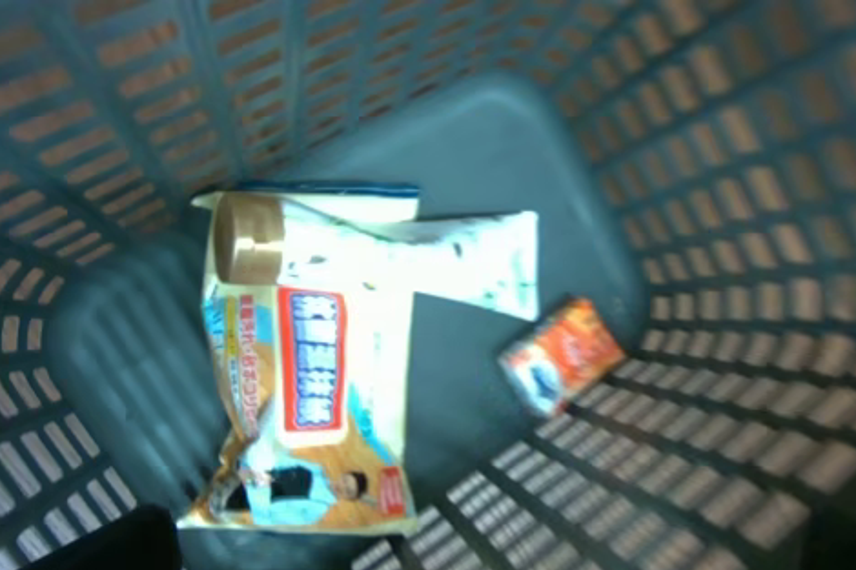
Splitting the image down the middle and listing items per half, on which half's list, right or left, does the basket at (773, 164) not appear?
left
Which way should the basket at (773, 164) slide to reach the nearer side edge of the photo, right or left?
right
